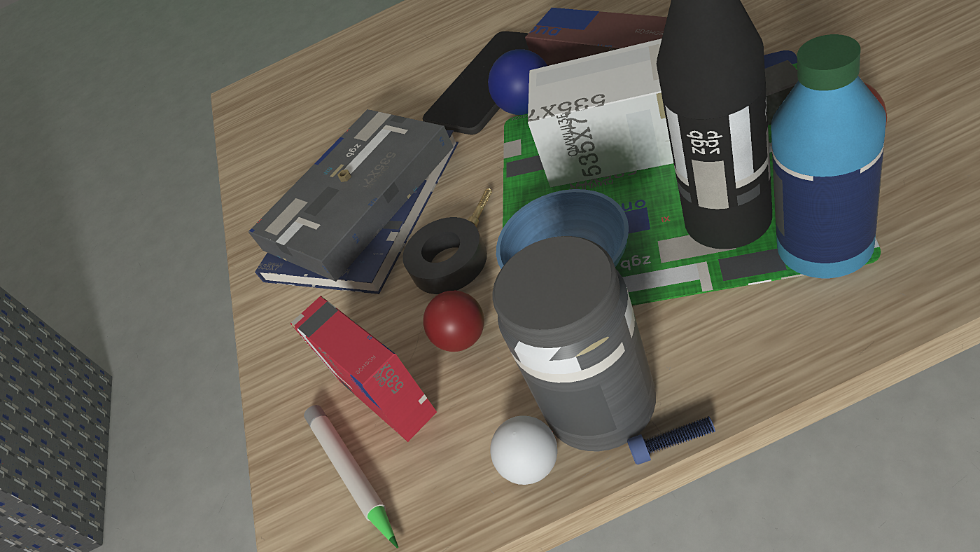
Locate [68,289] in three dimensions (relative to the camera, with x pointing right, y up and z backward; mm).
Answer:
(-1284, -42, -2291)

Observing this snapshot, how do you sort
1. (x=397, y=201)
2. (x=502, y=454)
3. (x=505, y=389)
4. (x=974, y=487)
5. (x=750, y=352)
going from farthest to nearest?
(x=974, y=487) → (x=397, y=201) → (x=505, y=389) → (x=750, y=352) → (x=502, y=454)

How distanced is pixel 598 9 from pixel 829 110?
41.8 cm

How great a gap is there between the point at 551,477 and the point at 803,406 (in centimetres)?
15.1

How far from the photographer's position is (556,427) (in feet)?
1.453

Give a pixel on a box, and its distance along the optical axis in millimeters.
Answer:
(599, 115), 555 millimeters

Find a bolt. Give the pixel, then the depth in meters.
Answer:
(673,438), 0.431 meters

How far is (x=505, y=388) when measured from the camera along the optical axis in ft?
1.650

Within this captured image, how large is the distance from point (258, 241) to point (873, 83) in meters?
0.510

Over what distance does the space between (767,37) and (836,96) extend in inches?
11.44

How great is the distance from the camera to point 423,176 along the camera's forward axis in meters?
0.645

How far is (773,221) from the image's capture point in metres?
0.520

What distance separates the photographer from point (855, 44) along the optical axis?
0.386 m

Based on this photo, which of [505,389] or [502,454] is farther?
[505,389]

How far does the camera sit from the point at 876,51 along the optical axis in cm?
59.9

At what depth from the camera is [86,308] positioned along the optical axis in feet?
7.216

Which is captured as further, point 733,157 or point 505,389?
point 505,389

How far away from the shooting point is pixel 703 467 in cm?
44.3

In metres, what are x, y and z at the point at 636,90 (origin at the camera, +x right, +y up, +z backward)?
(0.106, 0.135, -0.546)
